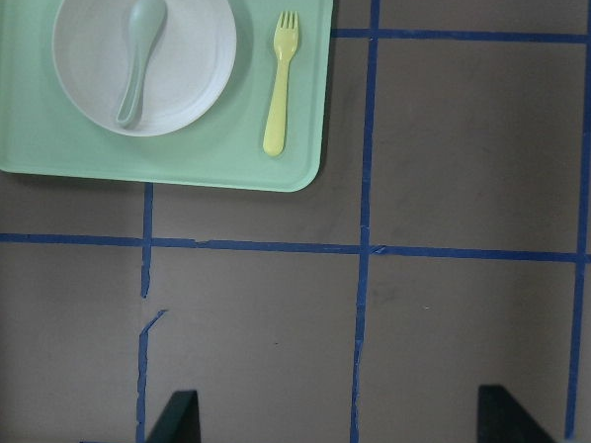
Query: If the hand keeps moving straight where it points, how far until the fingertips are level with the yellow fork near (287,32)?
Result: 14.3 inches
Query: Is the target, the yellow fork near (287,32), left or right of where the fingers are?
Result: Left
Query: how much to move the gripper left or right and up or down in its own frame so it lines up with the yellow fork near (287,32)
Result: 1.2 inches to the left, then 9.4 inches up
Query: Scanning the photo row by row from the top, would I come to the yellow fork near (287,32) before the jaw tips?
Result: Yes
